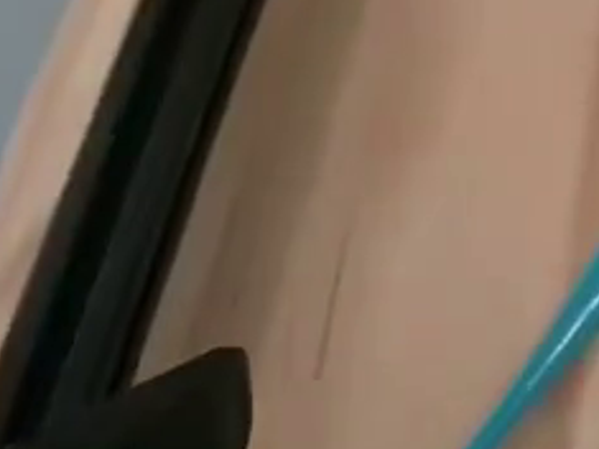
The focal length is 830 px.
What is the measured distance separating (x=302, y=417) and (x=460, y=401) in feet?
0.124

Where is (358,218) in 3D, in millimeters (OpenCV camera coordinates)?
(16, -2, 214)

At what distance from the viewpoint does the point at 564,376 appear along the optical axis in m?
0.192

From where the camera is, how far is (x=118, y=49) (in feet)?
0.733

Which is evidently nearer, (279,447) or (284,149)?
(279,447)

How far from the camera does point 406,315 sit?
0.669ft

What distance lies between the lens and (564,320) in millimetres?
192

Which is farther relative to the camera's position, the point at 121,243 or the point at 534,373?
the point at 121,243

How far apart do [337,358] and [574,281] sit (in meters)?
0.062

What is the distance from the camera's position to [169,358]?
0.690ft

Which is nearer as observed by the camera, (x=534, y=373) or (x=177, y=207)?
(x=534, y=373)

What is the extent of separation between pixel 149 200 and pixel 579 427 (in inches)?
4.70

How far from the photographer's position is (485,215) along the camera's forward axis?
20.8 cm

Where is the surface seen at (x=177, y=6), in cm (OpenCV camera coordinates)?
(-3.1, -5.7, 23.3)

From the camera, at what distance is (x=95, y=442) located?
0.268 ft

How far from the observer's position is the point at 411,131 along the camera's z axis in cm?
22.0

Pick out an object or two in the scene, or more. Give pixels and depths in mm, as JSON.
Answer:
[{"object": "blue-handled fork", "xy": [562, 348], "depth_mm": 190}]

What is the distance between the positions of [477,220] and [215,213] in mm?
67
